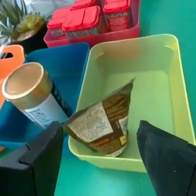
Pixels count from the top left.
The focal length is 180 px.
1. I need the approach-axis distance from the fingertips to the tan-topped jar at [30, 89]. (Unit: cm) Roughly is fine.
Approx. 11 cm.
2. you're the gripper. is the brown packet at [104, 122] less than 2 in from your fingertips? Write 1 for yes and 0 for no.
0
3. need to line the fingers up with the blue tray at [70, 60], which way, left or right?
For the blue tray at [70, 60], it's left.
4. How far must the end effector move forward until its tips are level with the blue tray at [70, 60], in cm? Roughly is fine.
Roughly 26 cm ahead of the tips.
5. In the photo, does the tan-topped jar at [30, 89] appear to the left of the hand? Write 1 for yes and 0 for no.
1
